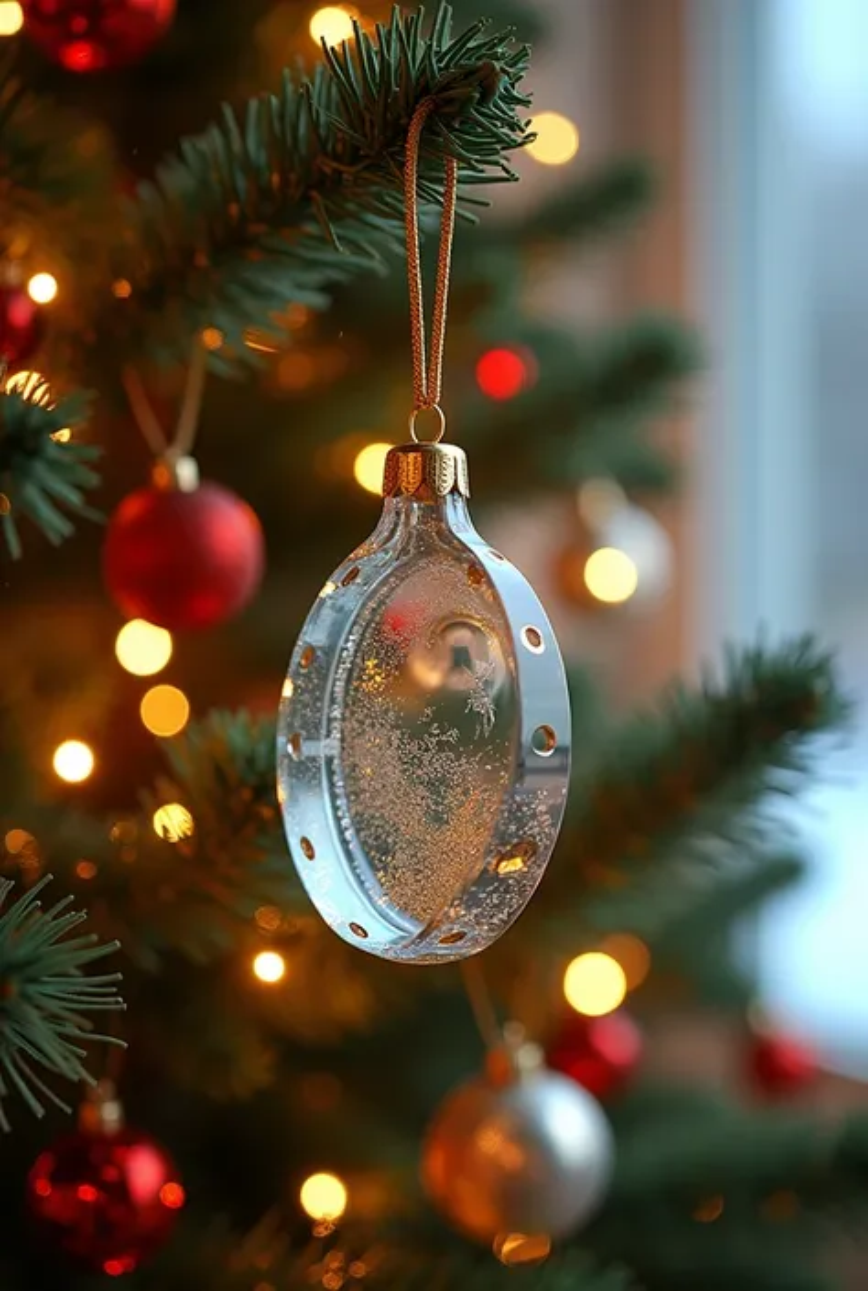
Query: Edge to edge, how wide is the brown hanging cord at (438,323)?
Result: About 0.9 cm across.
Query: Edge to edge, how wide is the red bauble at (184,555)?
Result: About 4.6 cm across.
Query: Edge to edge, how wide is the silver bauble at (519,1156)?
Result: About 6.2 cm across.
Query: What distance separates the red bauble at (184,555) from the camera?
Result: 65.1 cm from the camera.
